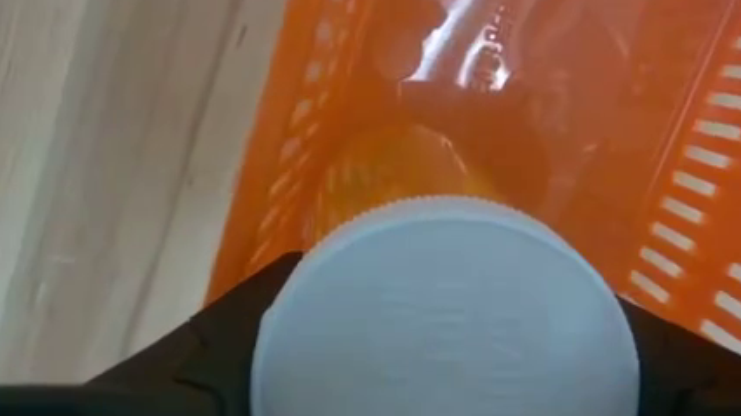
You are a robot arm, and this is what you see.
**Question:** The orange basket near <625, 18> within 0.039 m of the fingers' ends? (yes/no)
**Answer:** no

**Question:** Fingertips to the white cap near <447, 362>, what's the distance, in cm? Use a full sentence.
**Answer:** The white cap near <447, 362> is located 5 cm from the end effector's fingertips.

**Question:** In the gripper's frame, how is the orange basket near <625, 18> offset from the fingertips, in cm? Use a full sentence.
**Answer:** Using the gripper's own axes, the move from the fingertips to the orange basket near <625, 18> is 6 cm to the right, 4 cm up and 5 cm forward.

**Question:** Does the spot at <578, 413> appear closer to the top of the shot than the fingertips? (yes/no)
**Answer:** No.

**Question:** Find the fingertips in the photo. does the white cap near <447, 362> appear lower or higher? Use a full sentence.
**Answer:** The white cap near <447, 362> is lower in the photo.

